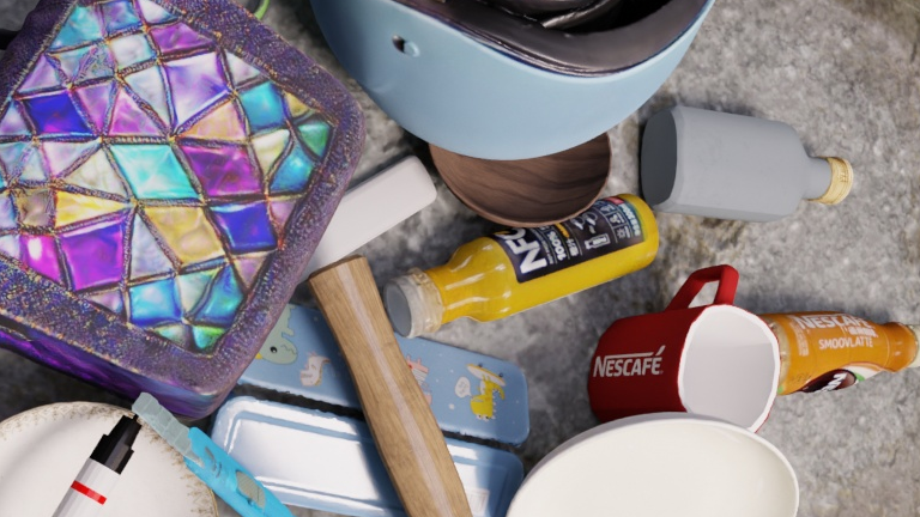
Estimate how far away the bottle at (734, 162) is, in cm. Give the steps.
Edges: (639, 154), (853, 180)
Physical size ~ 15.4 cm
Size in the image = sqrt((853 - 639)**2 + (180 - 154)**2) = 216 px
Focal length ~ 1100 px
Depth = focal length * physical size / size in the image = 1100 * 15.4 / 216 = 78.4 cm
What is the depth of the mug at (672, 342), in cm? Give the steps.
Edges: (590, 361), (780, 361)
Physical size ~ 12.6 cm
Size in the image = 780 - 590 = 190 px
Depth = focal length * physical size / size in the image = 1100 * 12.6 / 190 = 72.9 cm
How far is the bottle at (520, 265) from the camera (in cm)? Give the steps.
Edges: (387, 312), (655, 223)
Physical size ~ 18.2 cm
Size in the image = sqrt((655 - 387)**2 + (312 - 223)**2) = 282 px
Depth = focal length * physical size / size in the image = 1100 * 18.2 / 282 = 71.0 cm
